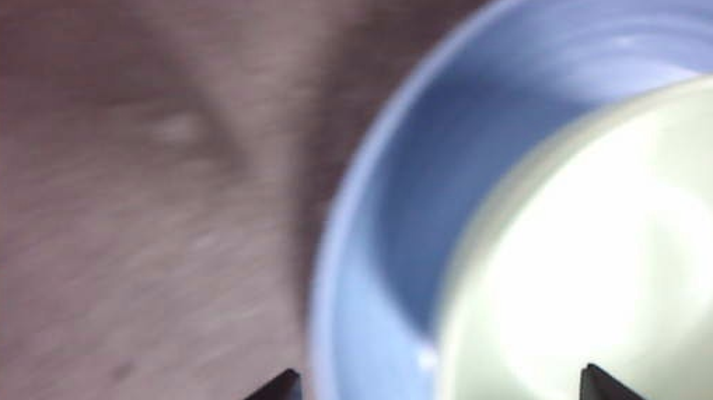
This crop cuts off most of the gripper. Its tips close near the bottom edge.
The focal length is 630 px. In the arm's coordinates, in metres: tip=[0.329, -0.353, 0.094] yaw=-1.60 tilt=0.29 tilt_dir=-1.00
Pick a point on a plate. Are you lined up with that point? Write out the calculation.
Plate: at (406, 246)
Going straight down, the gripper lands at: (438, 369)
Gap right in the picture ≈ 0.003 m
Gap up in the picture ≈ 0.015 m
Picture right, in the arm's axes = (cos(yaw), sin(yaw)) = (cos(-1.60), sin(-1.60)) = (-0.029, -1.000)
Picture up, in the arm's axes = (-sin(yaw), cos(yaw)) = (1.000, -0.029)
Move = gap right × picture right + gap up × picture up = 0.003 × (-0.029, -1.000) + 0.015 × (1.000, -0.029) = (0.015, -0.003) m
Goal = tip + move = (0.329, -0.353) + (0.015, -0.003) = (0.344, -0.356) m
Distance to move = √(0.015² + (-0.003)²) = 0.015 m
Lined up (within 0.02 m)? 0.015 < 0.02, so yes
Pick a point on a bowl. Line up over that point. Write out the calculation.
Bowl: at (671, 318)
Going straight down, the gripper lands at: (438, 369)
Gap right in the picture ≈ 0.091 m
Gap up in the picture ≈ -0.015 m, ignoring height (the point only appears above the landing spot because of the viewpoint)
Picture right, in the arm's axes = (cos(yaw), sin(yaw)) = (cos(-1.60), sin(-1.60)) = (-0.029, -1.000)
Picture up, in the arm's axes = (-sin(yaw), cos(yaw)) = (1.000, -0.029)
Move = gap right × picture right + gap up × picture up = 0.091 × (-0.029, -1.000) + (-0.015) × (1.000, -0.029) = (-0.018, -0.091) m
Goal = tip + move = (0.329, -0.353) + (-0.018, -0.091) = (0.311, -0.444) m
Distance to move = √((-0.018)² + (-0.091)²) = 0.093 m
Lined up before the move (within 0.02 m)? 0.093 ≥ 0.02, so no
